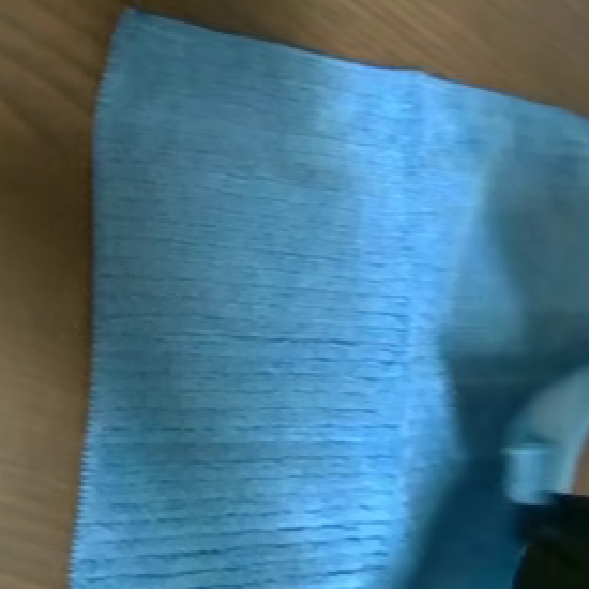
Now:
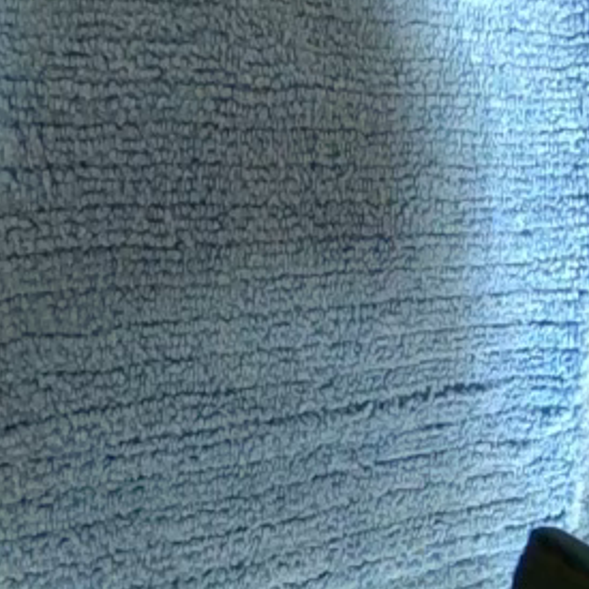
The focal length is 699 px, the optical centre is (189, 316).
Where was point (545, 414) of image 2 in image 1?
[387, 369]
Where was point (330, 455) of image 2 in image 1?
[265, 365]
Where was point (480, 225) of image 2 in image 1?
[353, 259]
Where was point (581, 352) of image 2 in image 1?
[410, 337]
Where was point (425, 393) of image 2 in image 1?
[318, 343]
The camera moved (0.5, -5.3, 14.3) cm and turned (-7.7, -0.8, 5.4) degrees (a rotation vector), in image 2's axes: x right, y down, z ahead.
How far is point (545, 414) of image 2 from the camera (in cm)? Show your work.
Match in image 1: (387, 369)
Lens distortion: small
Corrected for the turn = (387, 369) rotated by (7.7, 0.8, -5.4) degrees = (397, 256)
Parallax in y = 256 − 414 = -158 px
Pixels from centre = 256 − 316 = -60 px
Depth = (focal length × move down − pixels from centre × move ahead) ÷ parallax = (699 × (-5.3) − (-60) × 14.3) ÷ (-158) = (-3704.7 − (-858)) ÷ (-158) = -2846.7 ÷ (-158) = 18.0 cm
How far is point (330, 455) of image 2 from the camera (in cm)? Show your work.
Match in image 1: (265, 365)
Lens distortion: small
Corrected for the turn = (265, 365) rotated by (7.7, 0.8, -5.4) degrees = (275, 263)
Parallax in y = 263 − 455 = -192 px
Pixels from centre = 263 − 316 = -53 px
Depth = (focal length × move down − pixels from centre × move ahead) ÷ parallax = (699 × (-5.3) − (-53) × 14.3) ÷ (-192) = (-3704.7 − (-757.9)) ÷ (-192) = -2946.8 ÷ (-192) = 15.3 cm
